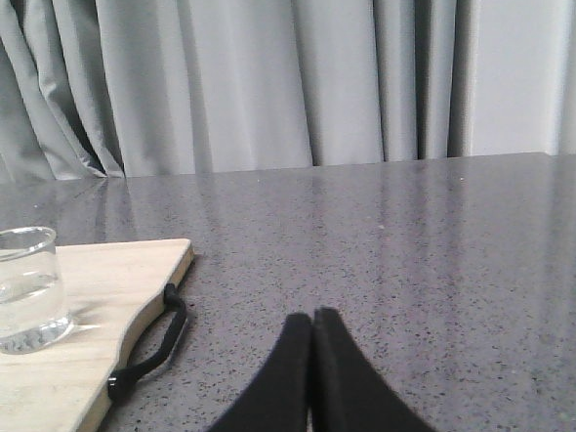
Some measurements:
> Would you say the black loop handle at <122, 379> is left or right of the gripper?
Easy: left.
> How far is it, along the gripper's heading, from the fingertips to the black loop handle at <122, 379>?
11.3 cm more.
